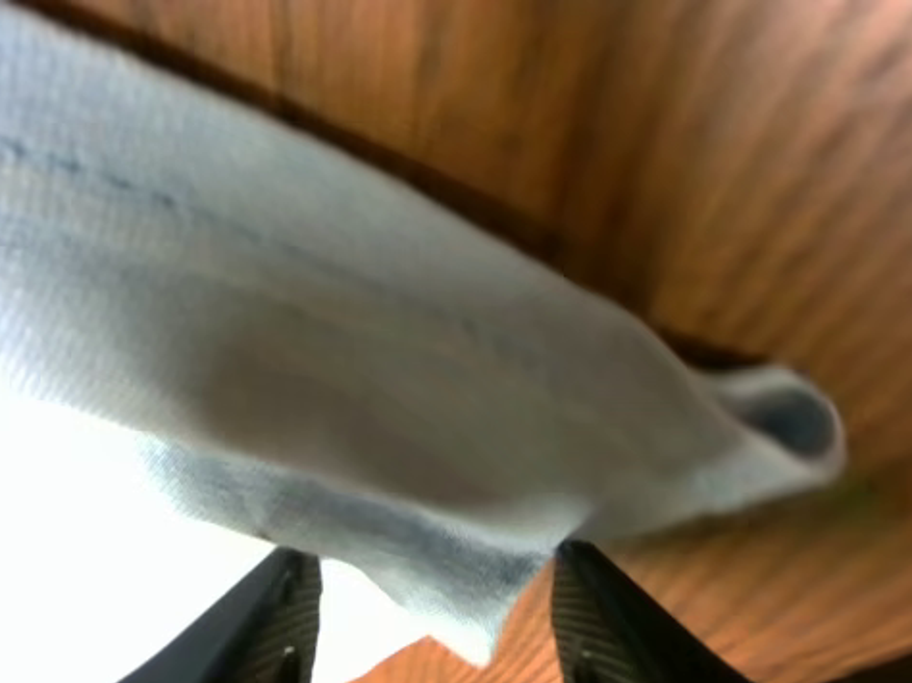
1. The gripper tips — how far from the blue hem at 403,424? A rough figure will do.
4 centimetres.
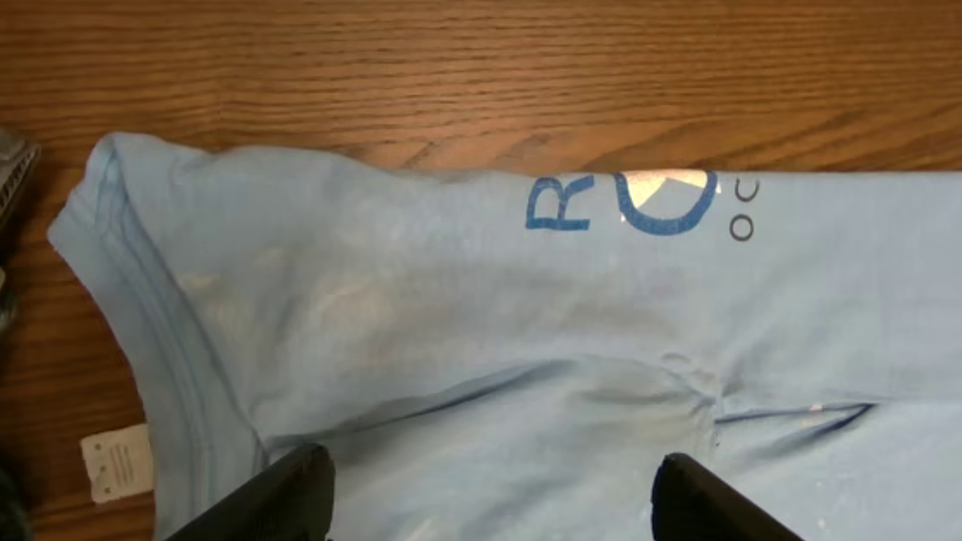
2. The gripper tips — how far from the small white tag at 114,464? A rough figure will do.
20 centimetres.
